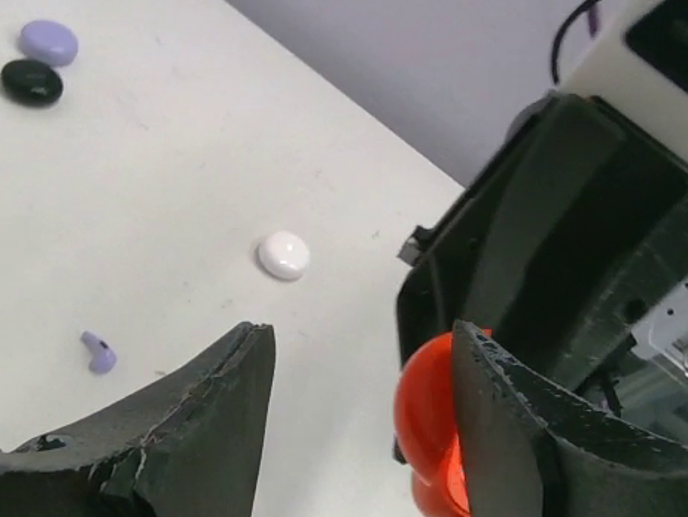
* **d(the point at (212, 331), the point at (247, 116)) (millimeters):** 290
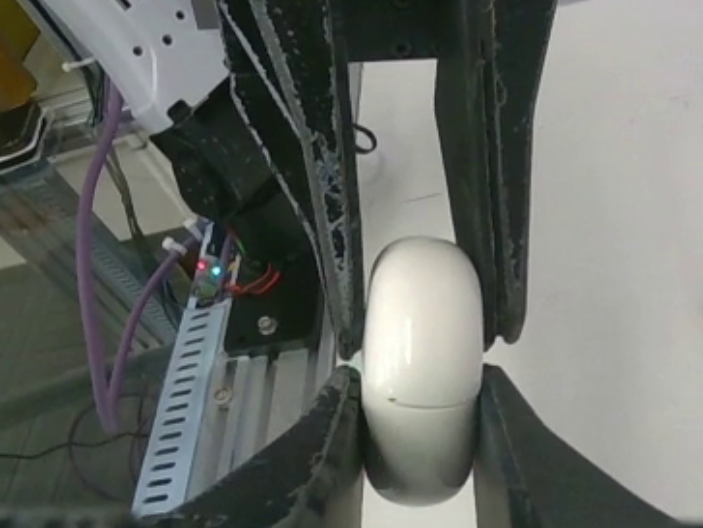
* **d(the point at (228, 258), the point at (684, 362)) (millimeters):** 352
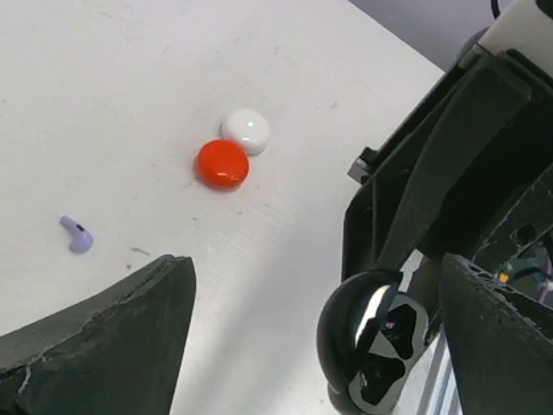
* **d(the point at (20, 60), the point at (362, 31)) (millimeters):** 427
